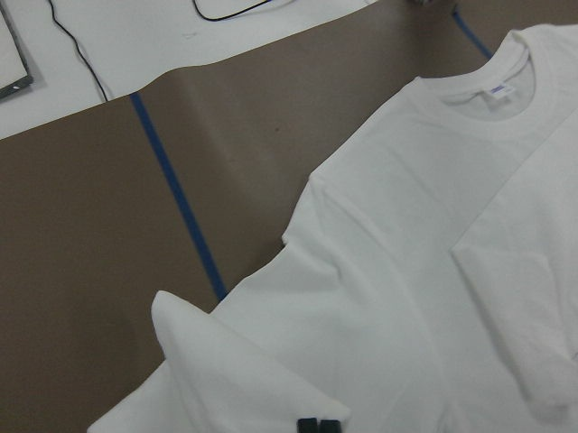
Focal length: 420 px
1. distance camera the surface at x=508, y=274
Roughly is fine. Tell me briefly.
The camera is 38 cm from the surface at x=508, y=274.
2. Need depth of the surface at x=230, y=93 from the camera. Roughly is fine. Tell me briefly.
Roughly 47 cm from the viewpoint.
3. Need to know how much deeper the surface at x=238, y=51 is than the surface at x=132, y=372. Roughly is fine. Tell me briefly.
My estimate is 30 cm.
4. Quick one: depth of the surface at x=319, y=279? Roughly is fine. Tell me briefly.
Close to 38 cm.
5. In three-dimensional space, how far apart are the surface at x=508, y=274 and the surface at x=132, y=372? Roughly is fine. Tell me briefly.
Close to 34 cm.
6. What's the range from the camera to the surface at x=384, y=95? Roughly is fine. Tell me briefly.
47 cm or so.
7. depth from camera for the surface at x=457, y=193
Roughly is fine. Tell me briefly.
I'd estimate 42 cm.
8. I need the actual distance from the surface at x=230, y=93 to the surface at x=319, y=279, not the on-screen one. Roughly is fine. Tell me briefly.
About 23 cm apart.
